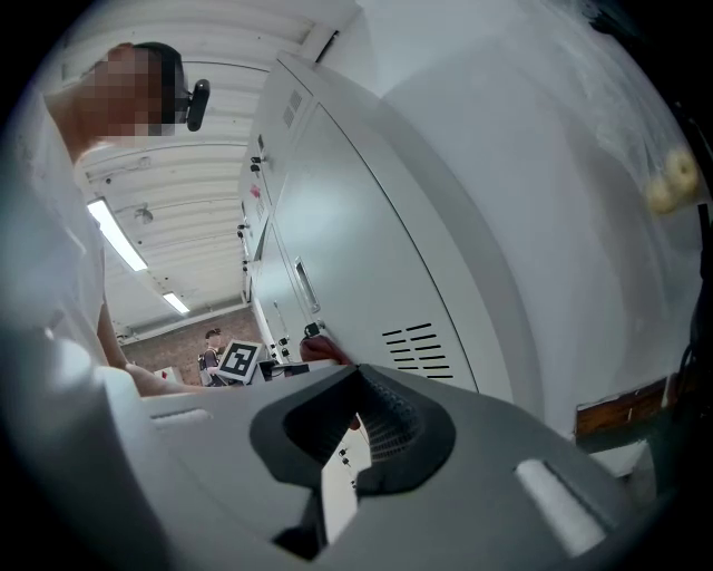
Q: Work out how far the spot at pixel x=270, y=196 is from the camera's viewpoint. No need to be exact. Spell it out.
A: fourteen inches
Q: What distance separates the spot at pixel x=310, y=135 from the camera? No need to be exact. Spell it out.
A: eight inches
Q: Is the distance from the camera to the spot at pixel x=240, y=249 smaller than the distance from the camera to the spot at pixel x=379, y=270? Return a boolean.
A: false
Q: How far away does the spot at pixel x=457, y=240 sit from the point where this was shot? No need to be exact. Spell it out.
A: five inches
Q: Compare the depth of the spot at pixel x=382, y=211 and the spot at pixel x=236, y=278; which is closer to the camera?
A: the spot at pixel x=382, y=211
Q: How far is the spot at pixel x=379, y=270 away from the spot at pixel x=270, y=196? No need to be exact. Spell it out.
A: fifteen inches
